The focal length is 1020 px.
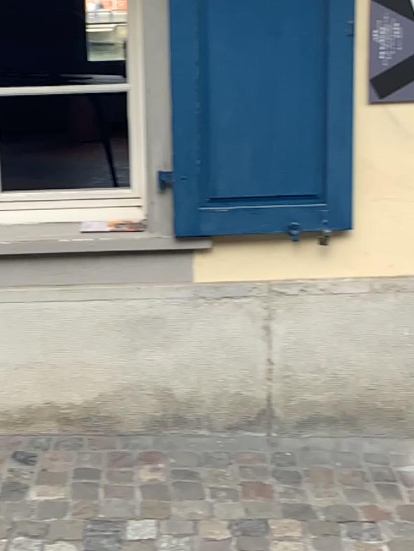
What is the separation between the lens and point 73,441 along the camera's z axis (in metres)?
3.40

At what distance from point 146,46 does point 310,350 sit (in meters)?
1.13

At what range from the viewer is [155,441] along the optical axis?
341cm

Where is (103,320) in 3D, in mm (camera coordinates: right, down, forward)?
(-342, 150, 3356)

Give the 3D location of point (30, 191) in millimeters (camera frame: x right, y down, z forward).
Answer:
(-611, -292, 3492)

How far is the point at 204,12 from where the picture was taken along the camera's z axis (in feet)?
10.2

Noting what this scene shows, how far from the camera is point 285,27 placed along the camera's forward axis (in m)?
3.14

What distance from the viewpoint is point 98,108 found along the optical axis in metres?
3.46

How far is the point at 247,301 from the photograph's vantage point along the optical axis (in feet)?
11.1

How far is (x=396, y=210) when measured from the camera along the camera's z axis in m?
3.35

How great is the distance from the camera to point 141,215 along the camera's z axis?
334cm

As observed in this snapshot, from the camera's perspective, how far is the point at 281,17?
3.13 metres

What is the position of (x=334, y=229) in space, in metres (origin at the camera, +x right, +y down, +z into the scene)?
(0.41, -0.15, 3.34)
